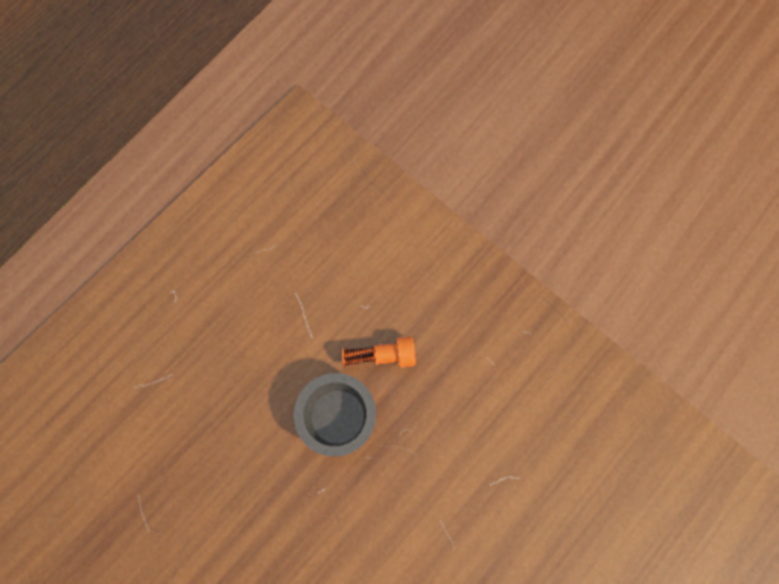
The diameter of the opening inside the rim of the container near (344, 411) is 0.03 m.
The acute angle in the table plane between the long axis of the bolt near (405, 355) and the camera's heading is 87 deg.
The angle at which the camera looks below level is 74 deg.
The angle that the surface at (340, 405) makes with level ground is 0 deg.
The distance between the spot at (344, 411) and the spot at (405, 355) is 0.04 m.
